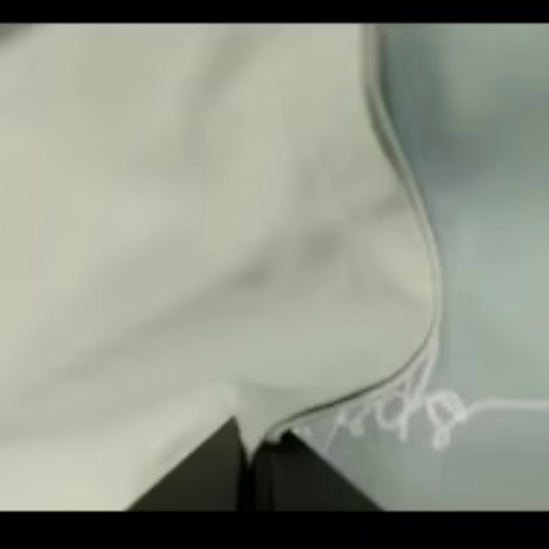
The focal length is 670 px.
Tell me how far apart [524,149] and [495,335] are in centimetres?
5.6

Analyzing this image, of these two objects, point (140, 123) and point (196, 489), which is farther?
point (140, 123)

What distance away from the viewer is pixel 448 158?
17.6cm

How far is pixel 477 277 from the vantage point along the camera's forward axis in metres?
0.189

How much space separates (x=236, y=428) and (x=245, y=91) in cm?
9.5

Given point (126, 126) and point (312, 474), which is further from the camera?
point (126, 126)

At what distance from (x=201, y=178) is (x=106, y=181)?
0.035 meters

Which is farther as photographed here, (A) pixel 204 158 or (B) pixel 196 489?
(A) pixel 204 158

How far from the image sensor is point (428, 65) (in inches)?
6.51

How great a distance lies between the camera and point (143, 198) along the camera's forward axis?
0.708 feet

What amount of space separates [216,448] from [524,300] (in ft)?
0.304

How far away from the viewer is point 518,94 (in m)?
0.159

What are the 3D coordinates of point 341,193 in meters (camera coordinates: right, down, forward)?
(0.019, -0.023, 0.193)

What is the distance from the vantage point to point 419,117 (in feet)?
0.569

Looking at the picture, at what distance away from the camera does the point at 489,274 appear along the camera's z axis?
0.612 ft

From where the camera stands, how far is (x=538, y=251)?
17.7 centimetres

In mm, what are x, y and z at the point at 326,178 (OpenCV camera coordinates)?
(15, -27, 193)

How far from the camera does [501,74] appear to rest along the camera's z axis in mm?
159

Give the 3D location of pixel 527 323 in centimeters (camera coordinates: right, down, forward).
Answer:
(7.0, 1.4, 18.8)

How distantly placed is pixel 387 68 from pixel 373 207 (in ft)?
0.129
